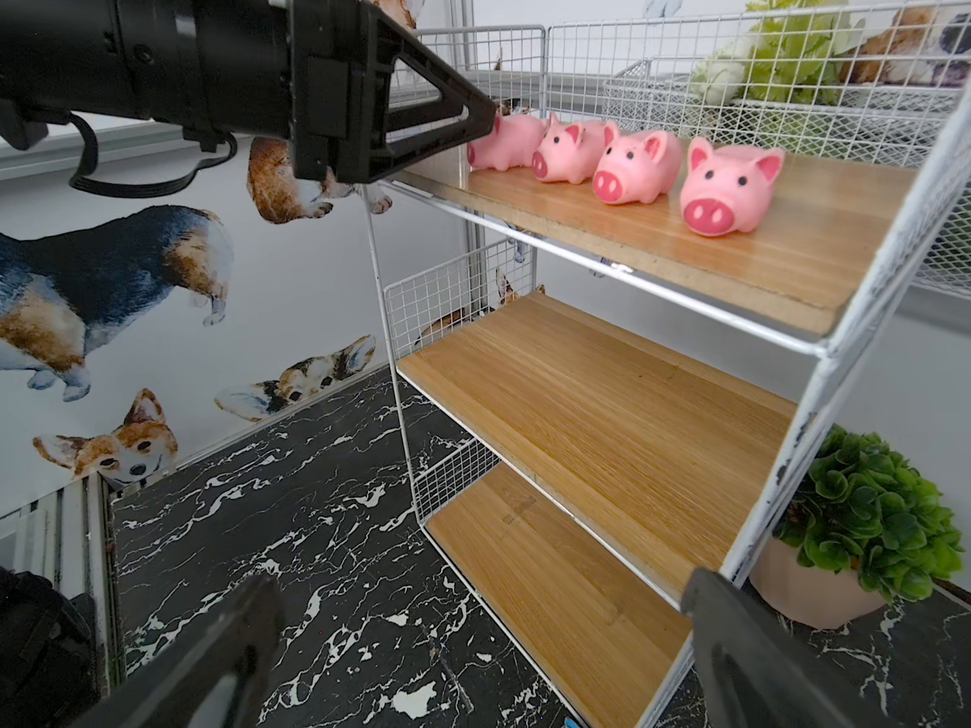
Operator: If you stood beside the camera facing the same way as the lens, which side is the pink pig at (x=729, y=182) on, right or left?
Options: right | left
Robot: right
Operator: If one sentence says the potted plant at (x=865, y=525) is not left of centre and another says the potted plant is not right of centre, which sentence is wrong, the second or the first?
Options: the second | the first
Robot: the second
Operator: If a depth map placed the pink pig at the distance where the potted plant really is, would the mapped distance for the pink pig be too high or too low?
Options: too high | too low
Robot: too high
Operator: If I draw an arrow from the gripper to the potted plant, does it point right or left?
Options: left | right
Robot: right
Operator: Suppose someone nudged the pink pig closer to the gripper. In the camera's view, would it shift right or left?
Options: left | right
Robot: left
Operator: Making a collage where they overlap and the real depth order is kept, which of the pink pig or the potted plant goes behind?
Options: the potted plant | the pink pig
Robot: the potted plant
